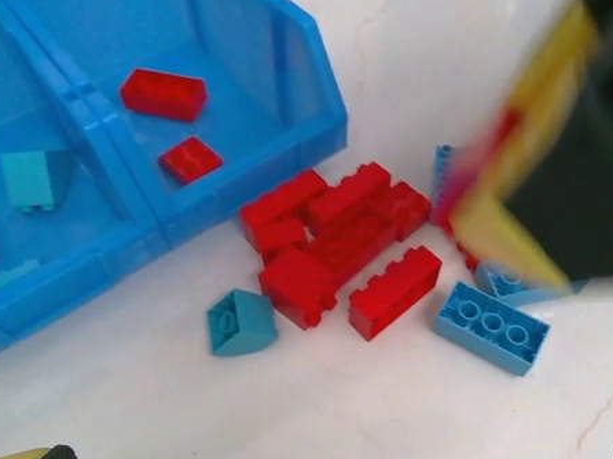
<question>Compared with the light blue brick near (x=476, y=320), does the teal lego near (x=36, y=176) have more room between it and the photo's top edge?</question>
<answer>No.</answer>
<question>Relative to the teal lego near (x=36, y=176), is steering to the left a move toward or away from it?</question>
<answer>Toward.</answer>
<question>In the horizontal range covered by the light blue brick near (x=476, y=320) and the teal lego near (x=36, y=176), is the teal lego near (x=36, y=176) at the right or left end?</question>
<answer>Left.</answer>
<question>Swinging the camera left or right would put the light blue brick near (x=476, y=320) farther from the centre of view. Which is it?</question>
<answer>Left.</answer>
